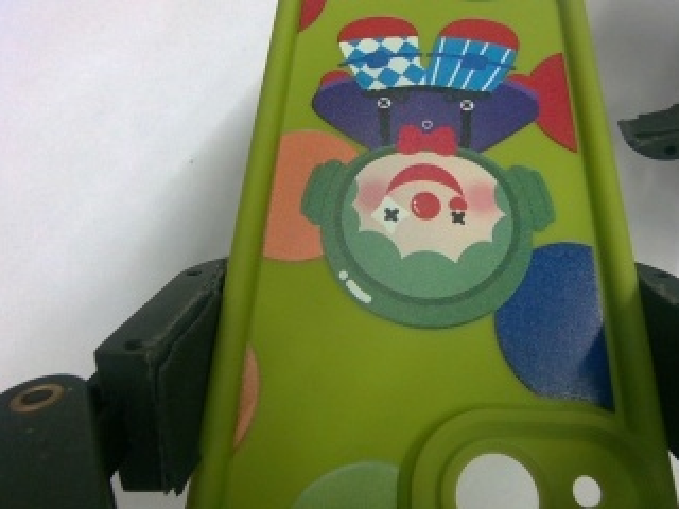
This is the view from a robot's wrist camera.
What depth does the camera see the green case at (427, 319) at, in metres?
0.074m
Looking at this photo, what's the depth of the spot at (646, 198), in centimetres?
17.2cm
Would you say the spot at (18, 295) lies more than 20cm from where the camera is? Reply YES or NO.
NO
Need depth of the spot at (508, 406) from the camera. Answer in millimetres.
67mm
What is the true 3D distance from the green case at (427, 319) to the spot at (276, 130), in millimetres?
47mm
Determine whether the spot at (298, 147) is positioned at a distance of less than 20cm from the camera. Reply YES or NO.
YES
